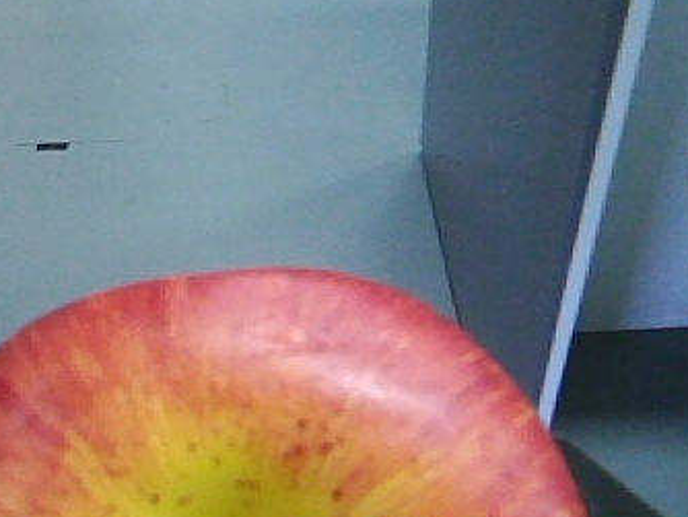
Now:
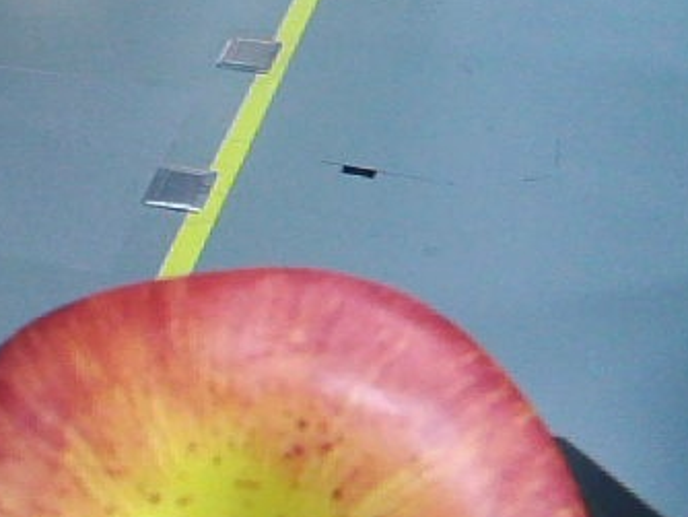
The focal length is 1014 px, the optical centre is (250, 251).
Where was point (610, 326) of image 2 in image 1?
[293, 227]
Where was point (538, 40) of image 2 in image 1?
[192, 2]
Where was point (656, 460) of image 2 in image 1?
hidden
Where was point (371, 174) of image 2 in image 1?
[64, 146]
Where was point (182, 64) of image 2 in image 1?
out of view
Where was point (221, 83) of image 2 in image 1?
out of view
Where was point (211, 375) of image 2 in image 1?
moved
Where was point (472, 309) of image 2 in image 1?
[175, 241]
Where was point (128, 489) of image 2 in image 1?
moved
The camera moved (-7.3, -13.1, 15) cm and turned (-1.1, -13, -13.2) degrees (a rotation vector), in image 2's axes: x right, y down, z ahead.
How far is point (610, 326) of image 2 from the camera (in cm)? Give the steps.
Match in image 1: (293, 227)
Lens distortion: small
Corrected for the turn = (293, 227) rotated by (1.1, 13, 13.2) degrees = (535, 244)
Disparity in y = 244 - 326 = -82 px
Pixels from centre = 244 - 251 = -7 px
Depth = (focal length * move down - pixels from centre * move ahead) / disparity = (1014 * (-13.1) - (-7) * 15) / (-82) = (-13283.4 - (-105)) / (-82) = -13178.4 / (-82) = 160.7 cm
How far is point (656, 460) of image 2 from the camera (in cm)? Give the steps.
Match in image 1: hidden, so can't triangulate
Depth by eye ~ 143.0 cm
